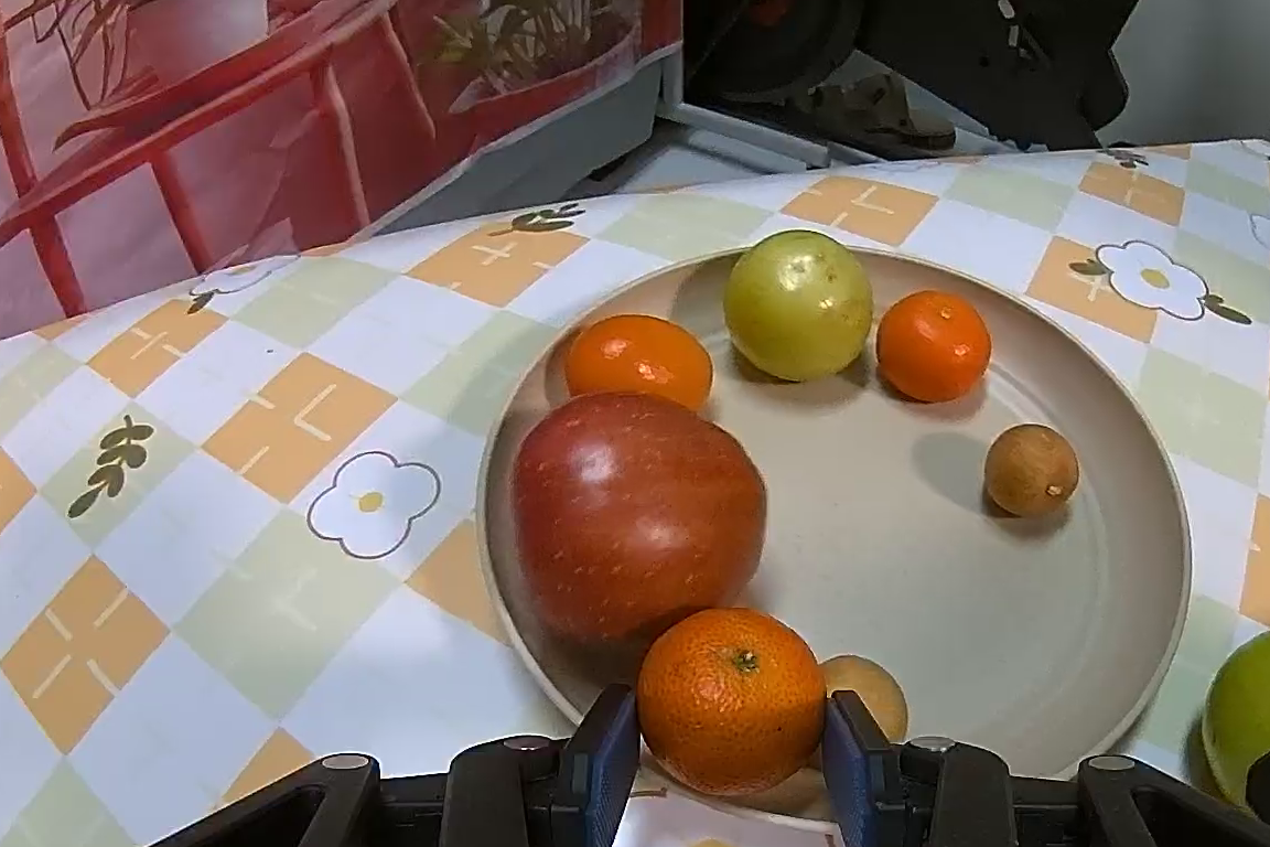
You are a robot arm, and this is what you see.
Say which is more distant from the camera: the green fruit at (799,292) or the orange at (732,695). The green fruit
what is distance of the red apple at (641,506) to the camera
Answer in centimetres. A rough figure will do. 17 centimetres
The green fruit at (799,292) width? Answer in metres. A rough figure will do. 0.05 metres
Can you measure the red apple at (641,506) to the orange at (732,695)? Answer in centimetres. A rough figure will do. 5 centimetres
